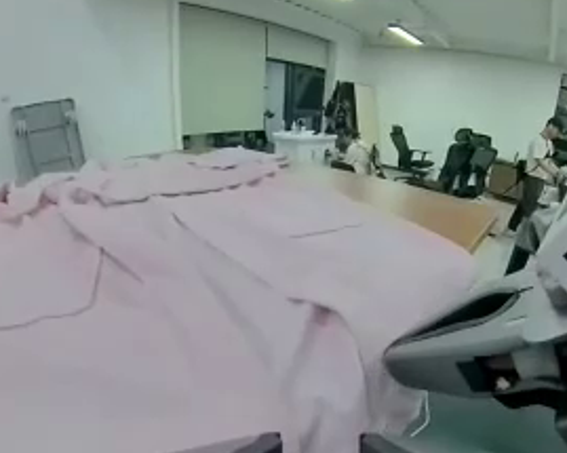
Euclidean the garment at pixel (127, 279)–the point at (445, 407) = 4ft
the garment at pixel (127, 279) camera distance = 1ft
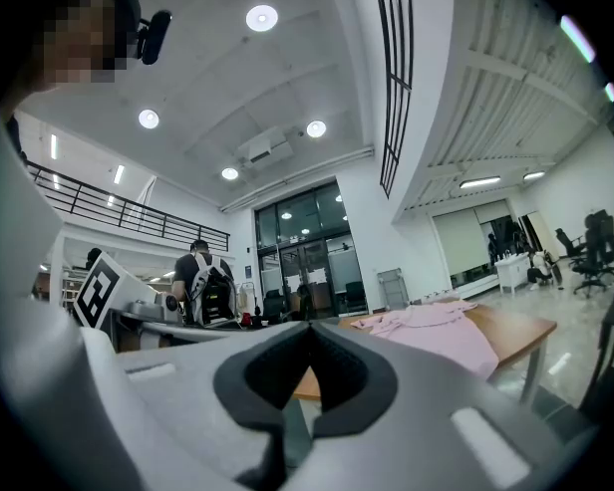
Euclidean the point at (365, 194)–the shirt at pixel (436, 333) = 15ft
the point at (338, 272) camera distance = 15ft
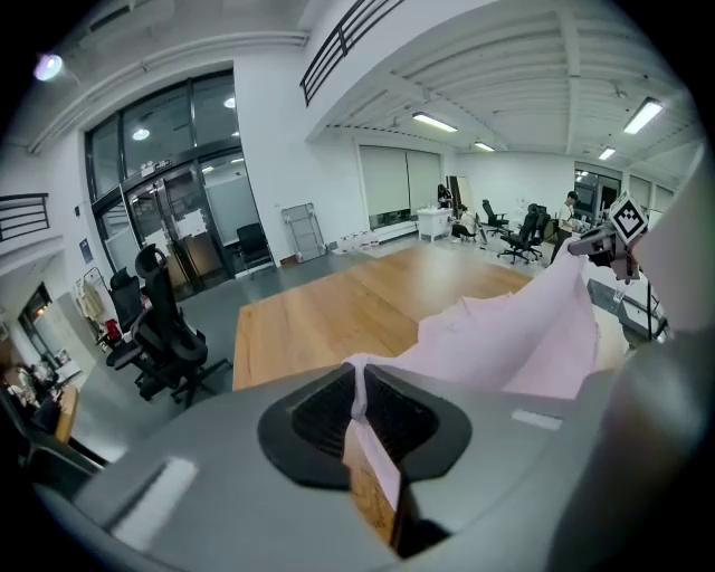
Euclidean the point at (307, 278)–the point at (427, 232) = 11ft
the point at (285, 306) camera distance = 2ft
